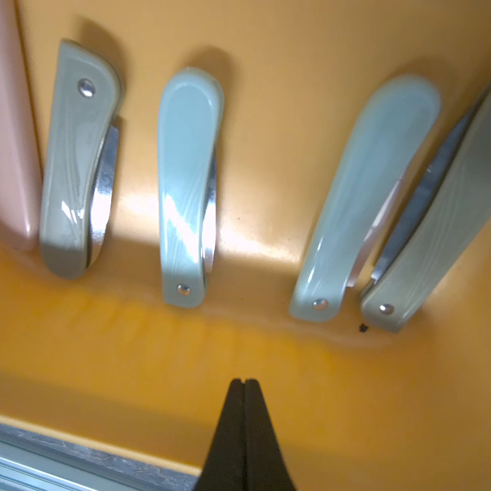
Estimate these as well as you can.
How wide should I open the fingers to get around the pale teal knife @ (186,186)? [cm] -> 2.2
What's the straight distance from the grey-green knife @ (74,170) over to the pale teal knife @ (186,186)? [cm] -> 4.9
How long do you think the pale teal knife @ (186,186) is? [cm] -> 9.7
